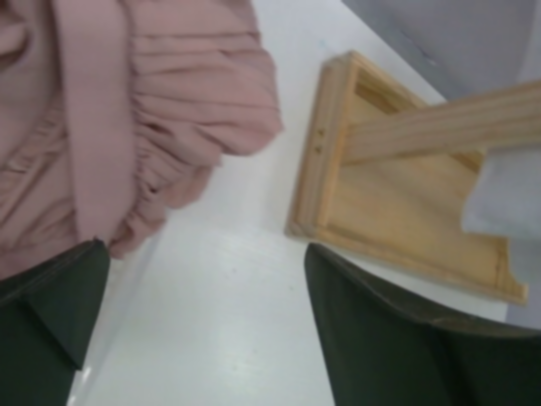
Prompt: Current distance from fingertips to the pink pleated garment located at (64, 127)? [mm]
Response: 142 mm.

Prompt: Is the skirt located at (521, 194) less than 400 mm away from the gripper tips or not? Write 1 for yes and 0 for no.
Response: 1

